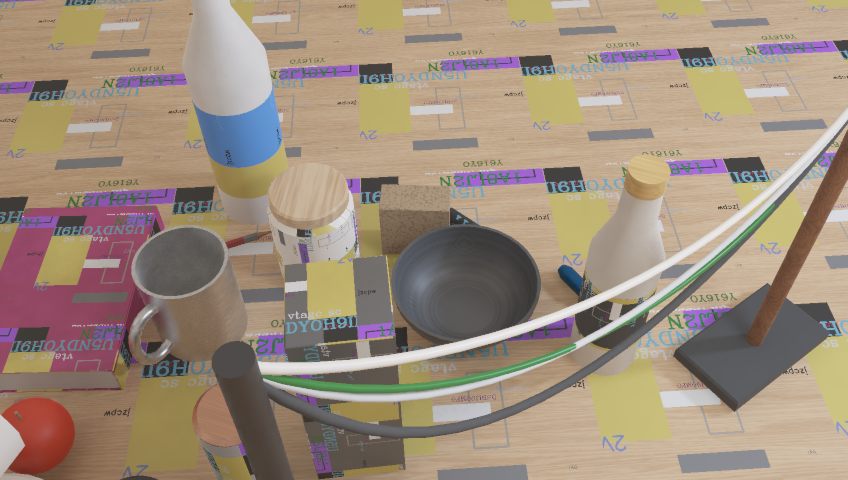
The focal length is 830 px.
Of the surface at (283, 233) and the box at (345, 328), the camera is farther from the surface at (283, 233).
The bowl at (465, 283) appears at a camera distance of 817 millimeters.
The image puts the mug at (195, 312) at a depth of 714 millimeters.
